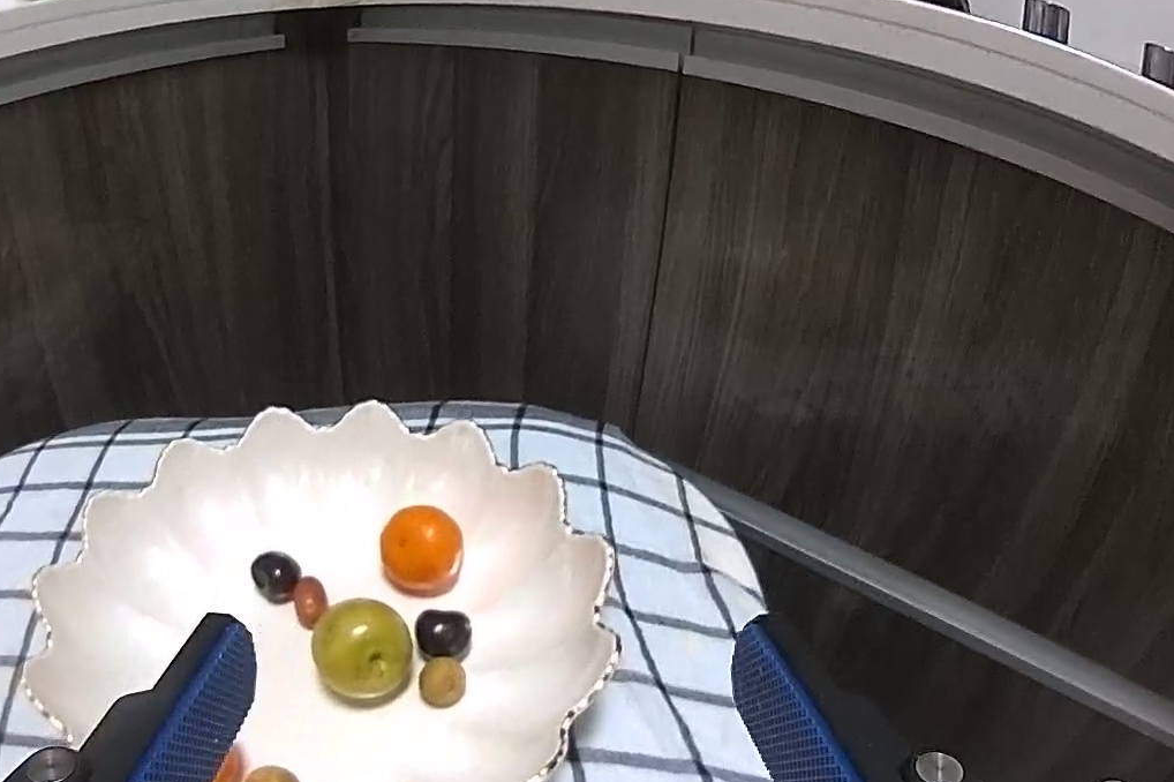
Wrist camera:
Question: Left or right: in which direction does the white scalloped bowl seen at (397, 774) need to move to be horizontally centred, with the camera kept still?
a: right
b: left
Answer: a

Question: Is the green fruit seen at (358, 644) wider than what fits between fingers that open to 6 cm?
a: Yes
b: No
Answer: b

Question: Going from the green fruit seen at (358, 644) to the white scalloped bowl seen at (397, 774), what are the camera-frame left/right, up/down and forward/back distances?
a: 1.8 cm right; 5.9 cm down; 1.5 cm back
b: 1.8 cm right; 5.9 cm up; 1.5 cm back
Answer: a

